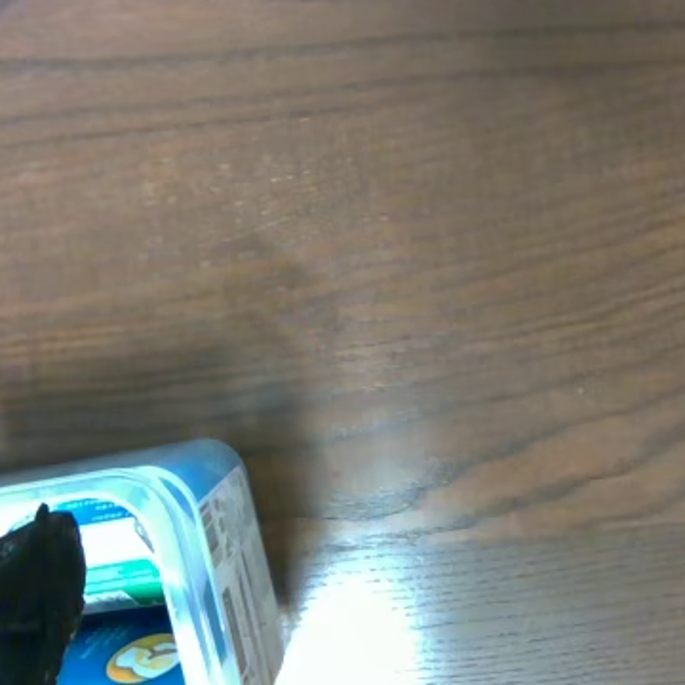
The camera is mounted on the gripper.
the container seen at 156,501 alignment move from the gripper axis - left by 6.9 cm, down by 5.0 cm
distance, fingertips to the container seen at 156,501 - 11.4 cm
